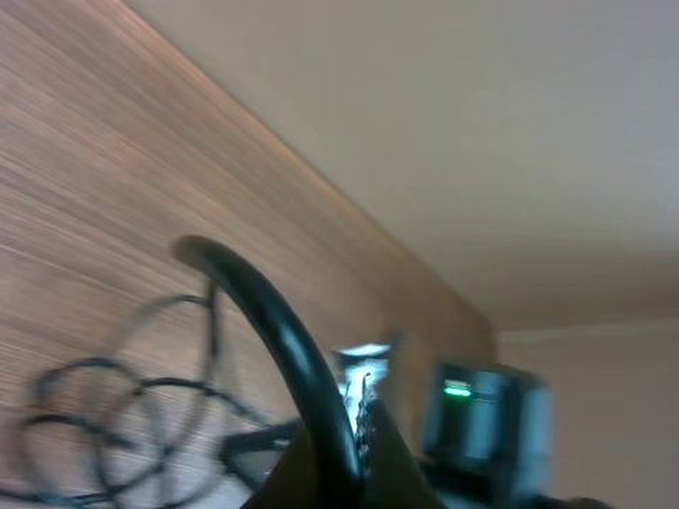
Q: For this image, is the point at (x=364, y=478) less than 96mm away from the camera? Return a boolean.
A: True
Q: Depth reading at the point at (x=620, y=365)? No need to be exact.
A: 873mm.
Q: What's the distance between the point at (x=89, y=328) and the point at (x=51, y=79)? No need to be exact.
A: 218mm.
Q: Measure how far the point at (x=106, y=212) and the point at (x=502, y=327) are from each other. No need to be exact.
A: 864mm.
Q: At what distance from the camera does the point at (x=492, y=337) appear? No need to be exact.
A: 1034mm.
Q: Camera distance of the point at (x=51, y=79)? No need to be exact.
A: 402mm.
